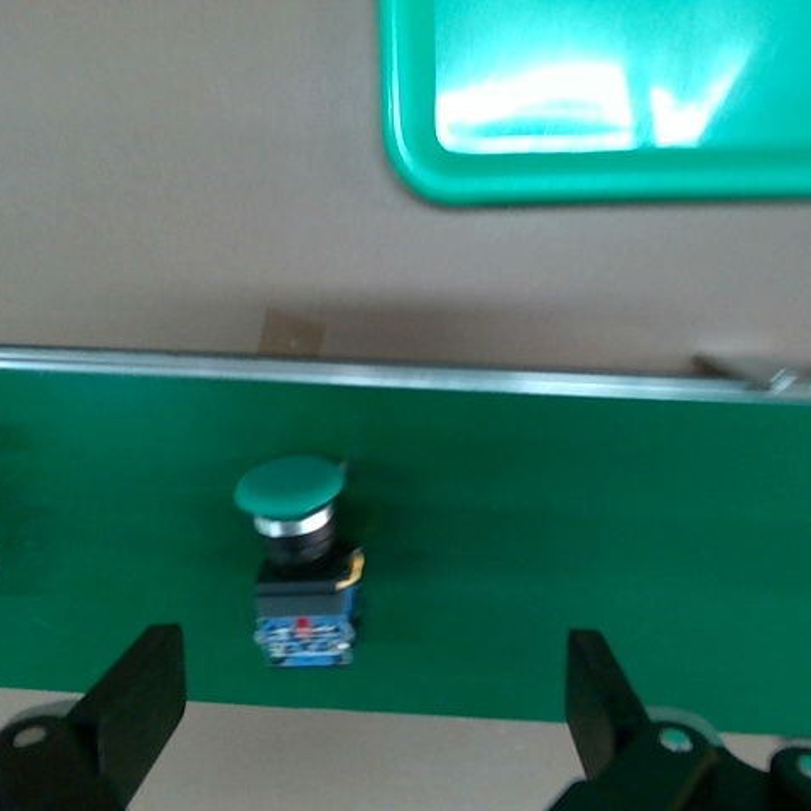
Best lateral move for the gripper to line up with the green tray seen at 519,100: right.
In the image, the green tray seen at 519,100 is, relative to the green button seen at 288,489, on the right.
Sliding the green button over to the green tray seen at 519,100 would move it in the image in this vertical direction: up.
